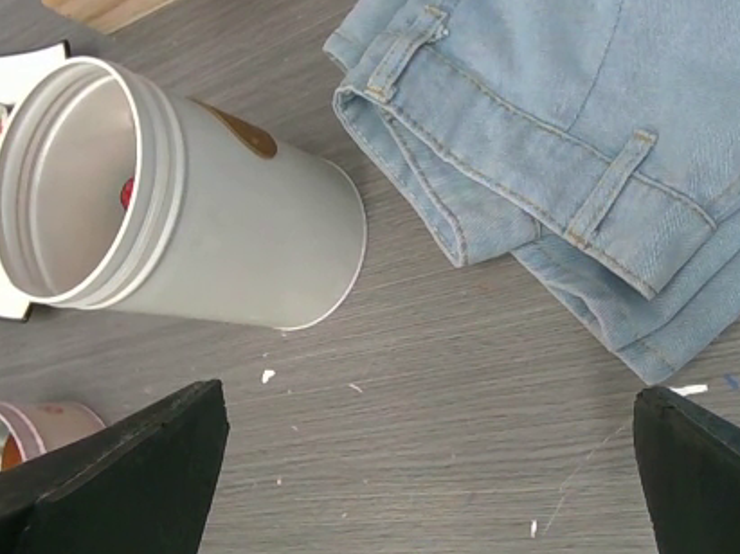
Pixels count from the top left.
Please tell me the depth of the spot at column 413, row 267 as seen from the camera.
=> Around 38.5 cm.
depth from camera for the spot at column 370, row 400
=> Approximately 38.9 cm.
Is it the spot at column 245, row 177 or the spot at column 45, row 342 that's farther from the camera?
=> The spot at column 45, row 342 sits farther back.
Measure the straight-line distance from the spot at column 413, row 267 to the spot at column 245, row 177.
=> Best guess: 10.6 cm.
Order the spot at column 681, row 425 and the spot at column 78, row 189 by distance to the camera: which is closest?
=> The spot at column 681, row 425 is in front.
What's the distance from my viewpoint to the spot at column 400, row 4?
=> It's roughly 37.1 cm from the lens.
